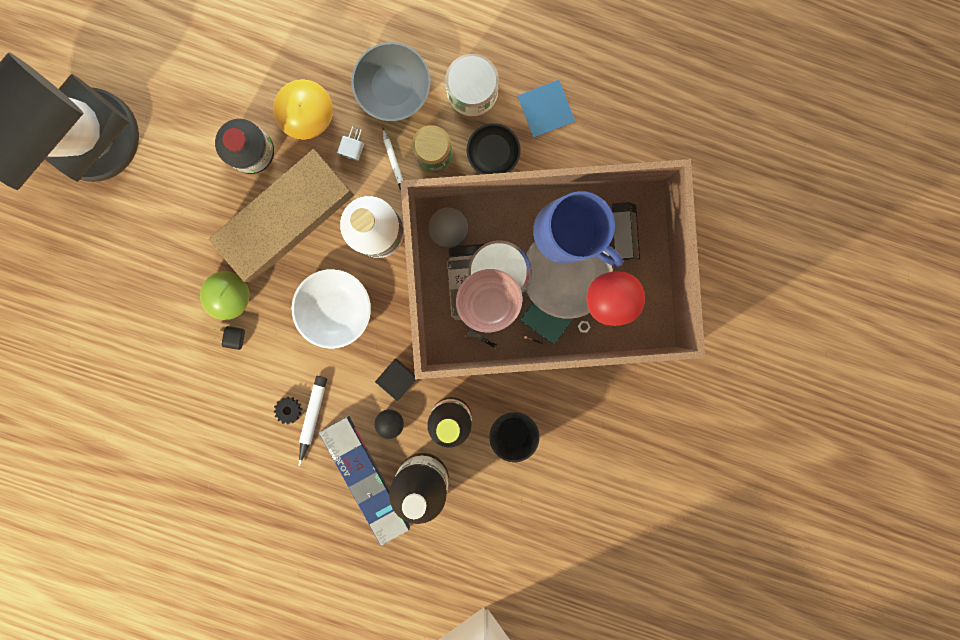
[INFO] the bowl at pixel (331, 308) distance to camera: 2.15 m.
[INFO] the surface at (539, 270) depth value: 2.08 m.
[INFO] the ball at pixel (448, 227) depth: 2.09 m.
[INFO] the box at pixel (363, 479) depth (from camera): 2.12 m.
[INFO] the bottle at pixel (419, 488) distance from viewpoint: 1.92 m.
[INFO] sensor-to-surface at (362, 57) distance: 2.11 m.
[INFO] depth to the surface at (561, 223): 2.02 m.
[INFO] the surface at (405, 561) range from camera: 2.16 m.
